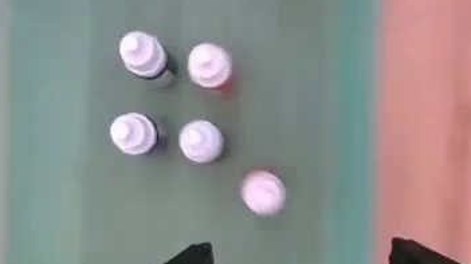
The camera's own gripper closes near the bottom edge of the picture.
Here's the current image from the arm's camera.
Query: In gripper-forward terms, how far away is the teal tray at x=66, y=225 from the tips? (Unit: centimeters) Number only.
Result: 10.4
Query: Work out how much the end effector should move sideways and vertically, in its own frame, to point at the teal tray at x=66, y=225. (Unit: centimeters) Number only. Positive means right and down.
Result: (-10.9, 4.5)
